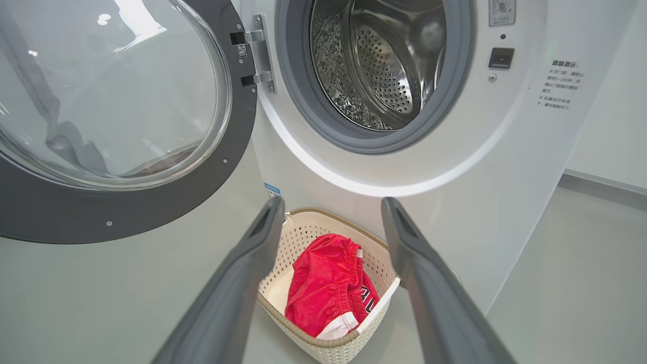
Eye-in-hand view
Could you estimate how far the point at (457, 62) is from the camera?
A: 141 millimetres
B: 279 millimetres
B

Could you estimate how far the point at (453, 98) is from the camera?
A: 302 millimetres
B: 66 millimetres
C: 141 millimetres
D: 31 millimetres
A

Could you estimate how far the point at (368, 218) is from the camera?
A: 315 millimetres
B: 475 millimetres
C: 138 millimetres
D: 209 millimetres
B

